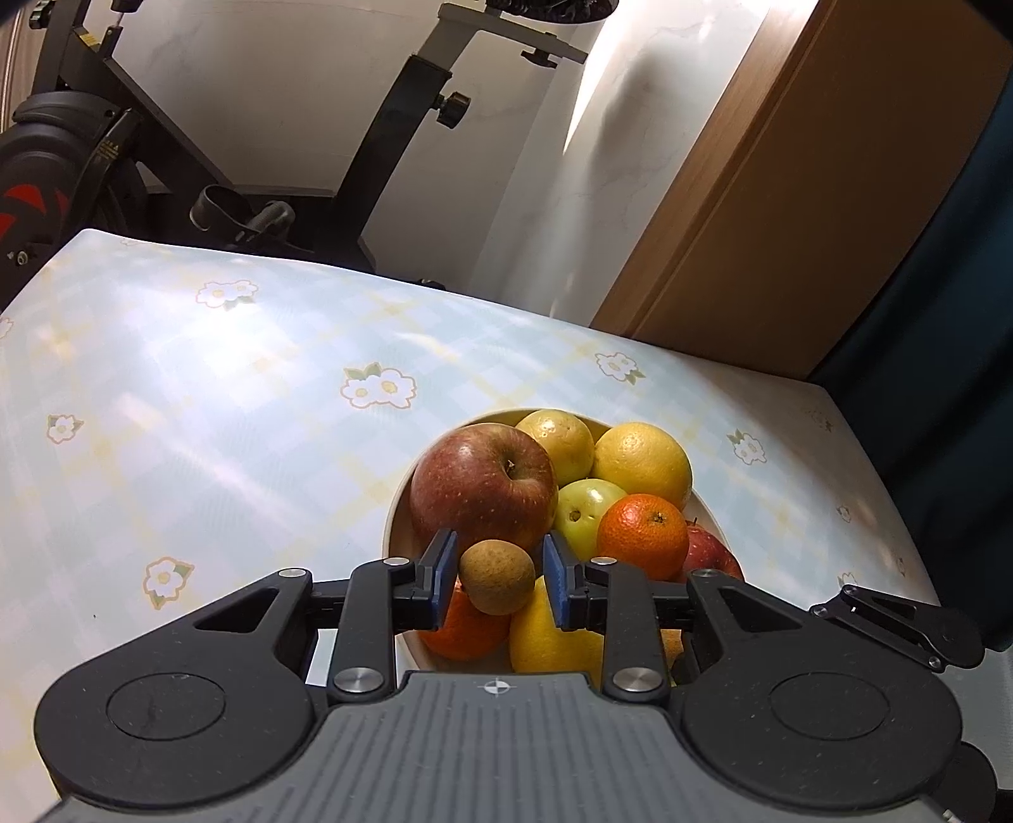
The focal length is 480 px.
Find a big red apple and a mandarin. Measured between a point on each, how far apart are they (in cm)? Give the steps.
Big red apple: pixel (485, 485), depth ≈ 17.9 cm
Mandarin: pixel (643, 535), depth ≈ 16.8 cm
Gap in the image plane ≈ 6.2 cm
Depth gap = 17.9 − 16.8 = 1.1 cm
Distance = √(gap in the image plane² + depth gap²) = √(6.2² + 1.1²) = 6.3 cm
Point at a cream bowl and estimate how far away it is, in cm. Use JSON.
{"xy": [394, 529], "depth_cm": 19.0}
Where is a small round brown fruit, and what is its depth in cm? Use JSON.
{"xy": [497, 581], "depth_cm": 15.6}
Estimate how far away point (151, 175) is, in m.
0.497
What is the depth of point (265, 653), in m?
0.061
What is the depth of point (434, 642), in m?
0.169
